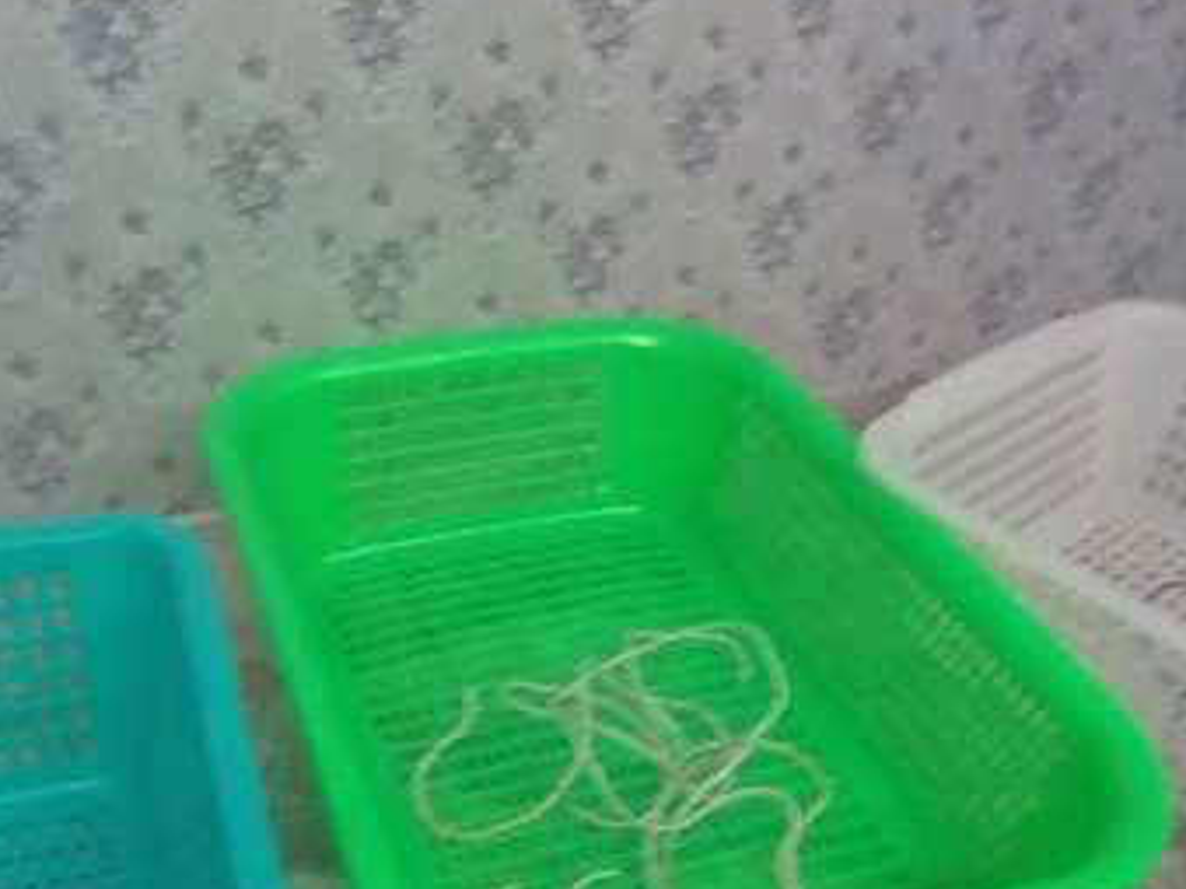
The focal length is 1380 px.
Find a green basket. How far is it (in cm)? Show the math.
Position in the image: (1072, 747)
Edges: (296, 709), (1044, 626)
Size in pixels = √((1044 − 296)² + (709 − 626)²) = 753 px
Real size ≈ 26.5 cm
Depth = focal length × real size ÷ size in pixels = 1380 × 26.5 ÷ 753 = 48.6 cm
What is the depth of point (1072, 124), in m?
0.81
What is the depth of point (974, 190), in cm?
80.9
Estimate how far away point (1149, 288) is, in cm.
92.2
